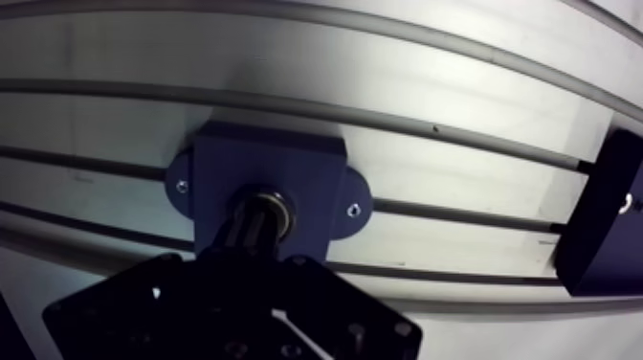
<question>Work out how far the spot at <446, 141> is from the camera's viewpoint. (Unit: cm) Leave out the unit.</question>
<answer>19.8</answer>
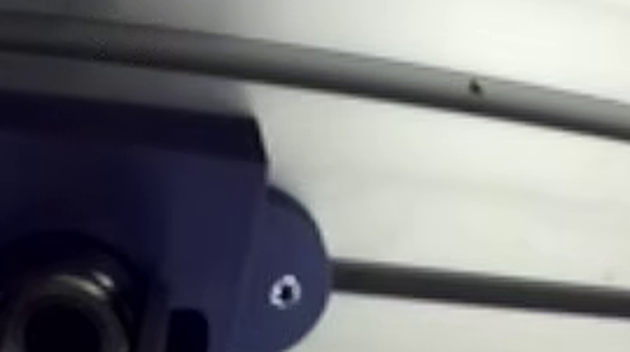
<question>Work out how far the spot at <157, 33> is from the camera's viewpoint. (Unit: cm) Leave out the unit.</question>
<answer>19.1</answer>
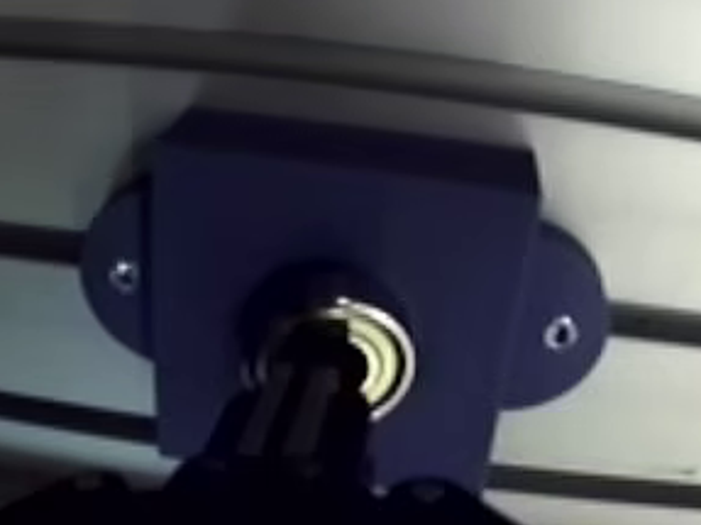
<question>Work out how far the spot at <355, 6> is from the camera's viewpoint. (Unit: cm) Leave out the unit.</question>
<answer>18.4</answer>
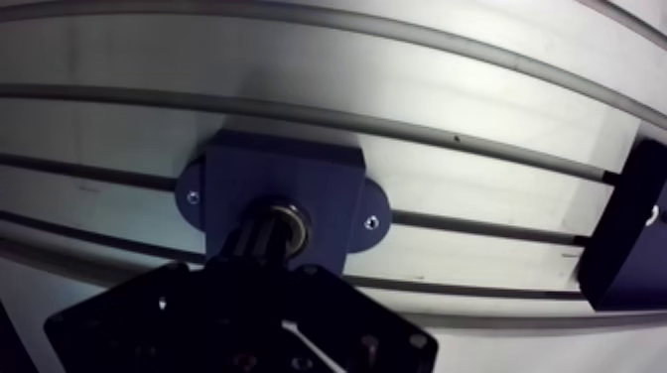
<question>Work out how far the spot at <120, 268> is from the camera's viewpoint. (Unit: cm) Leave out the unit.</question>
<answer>23.4</answer>
